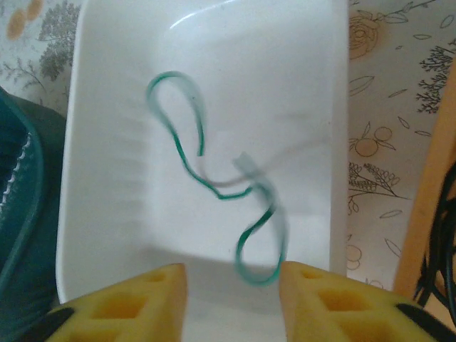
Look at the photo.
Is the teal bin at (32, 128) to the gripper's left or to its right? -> left
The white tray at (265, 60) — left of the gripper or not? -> No
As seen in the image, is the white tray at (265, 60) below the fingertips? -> No
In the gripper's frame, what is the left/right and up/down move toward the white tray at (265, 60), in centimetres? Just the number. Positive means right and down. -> 2, -6
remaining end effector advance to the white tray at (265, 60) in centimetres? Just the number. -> 13
